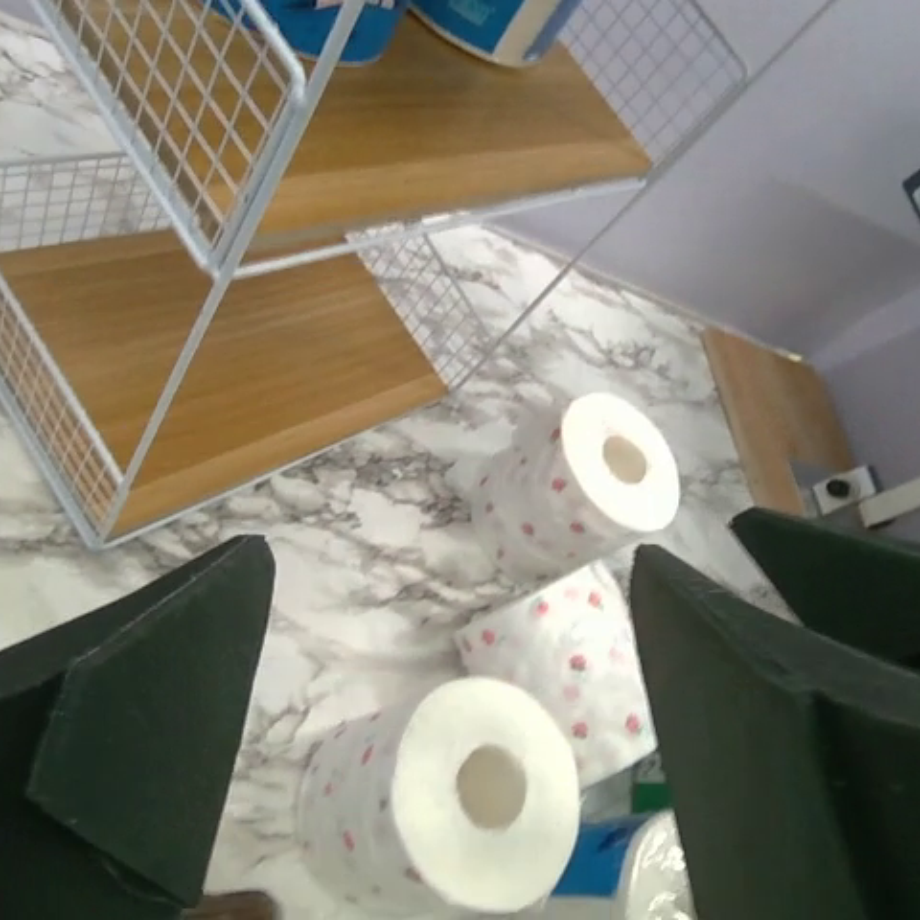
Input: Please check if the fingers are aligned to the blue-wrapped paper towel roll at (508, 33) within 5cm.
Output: yes
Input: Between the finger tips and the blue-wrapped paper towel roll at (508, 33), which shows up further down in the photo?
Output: the finger tips
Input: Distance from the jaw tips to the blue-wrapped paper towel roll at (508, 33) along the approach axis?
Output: approx. 32.0cm
